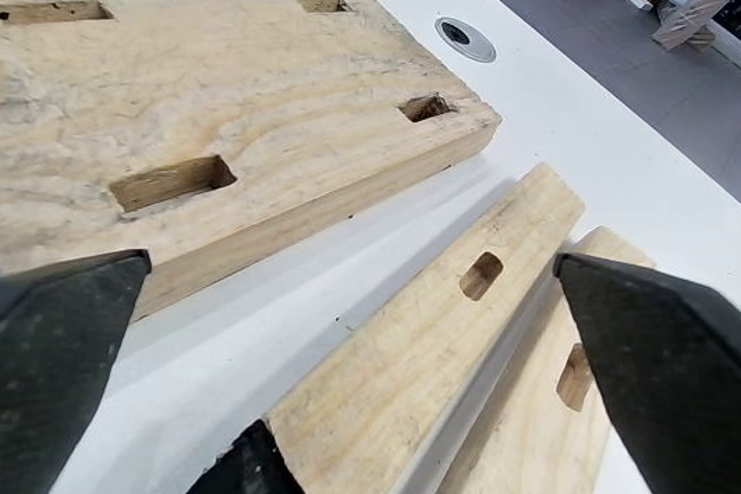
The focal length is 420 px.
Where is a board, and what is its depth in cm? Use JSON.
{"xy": [199, 121], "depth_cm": 14.9}
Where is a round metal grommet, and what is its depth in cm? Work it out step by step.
Pixel: (457, 34)
Edges: (437, 20), (495, 59)
Size in pixels = √((495 − 437)² + (59 − 20)²) = 70 px
Physical size ≈ 5.8 cm
Distance from the camera = focal length × physical size / size in pixels = 420 × 5.8 / 70 = 34.8 cm
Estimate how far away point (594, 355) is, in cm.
8.0
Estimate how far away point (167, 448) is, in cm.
10.8
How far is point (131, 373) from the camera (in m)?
0.115
